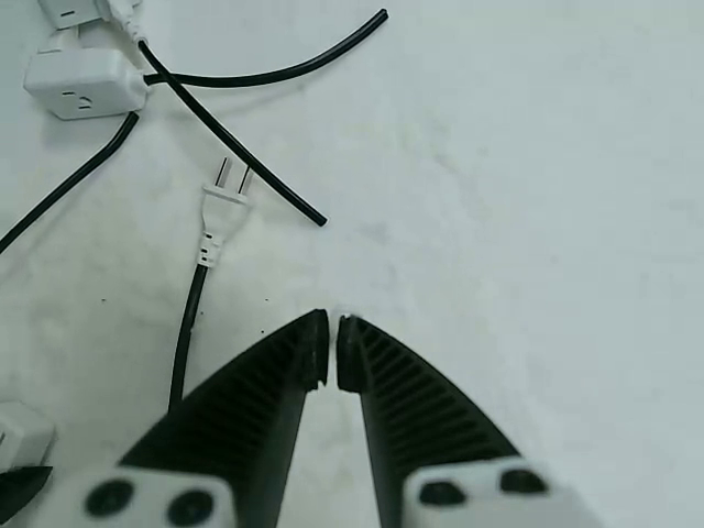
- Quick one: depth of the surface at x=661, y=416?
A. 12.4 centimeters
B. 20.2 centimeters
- B
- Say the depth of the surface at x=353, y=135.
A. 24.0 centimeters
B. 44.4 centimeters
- A
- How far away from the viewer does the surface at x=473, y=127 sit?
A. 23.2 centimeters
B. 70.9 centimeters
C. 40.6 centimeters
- A
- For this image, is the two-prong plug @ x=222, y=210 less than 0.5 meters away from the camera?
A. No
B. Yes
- B
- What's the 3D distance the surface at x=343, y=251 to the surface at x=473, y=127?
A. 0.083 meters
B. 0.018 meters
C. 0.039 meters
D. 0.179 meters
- A
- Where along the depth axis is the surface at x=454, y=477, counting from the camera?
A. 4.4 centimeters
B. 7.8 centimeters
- B
